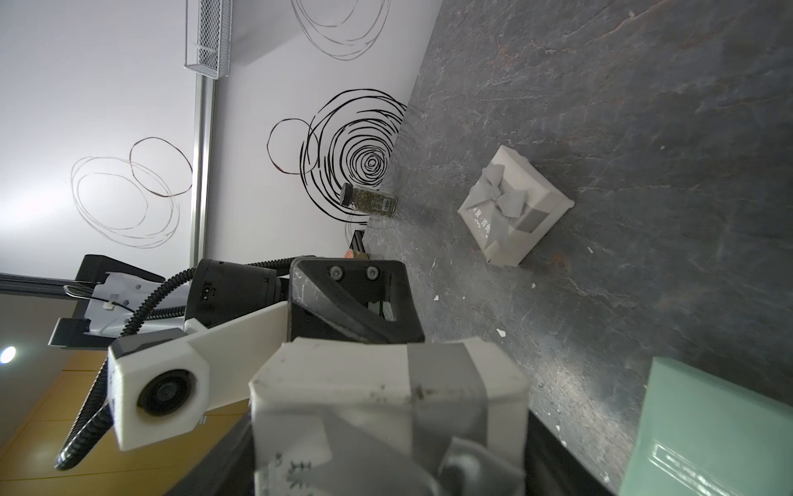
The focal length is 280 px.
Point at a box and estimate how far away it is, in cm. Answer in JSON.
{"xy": [513, 205], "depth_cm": 22.2}
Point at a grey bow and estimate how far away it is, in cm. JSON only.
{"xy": [485, 191], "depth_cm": 25.4}
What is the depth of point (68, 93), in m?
0.51
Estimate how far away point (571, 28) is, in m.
0.25
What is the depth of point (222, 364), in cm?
14.0
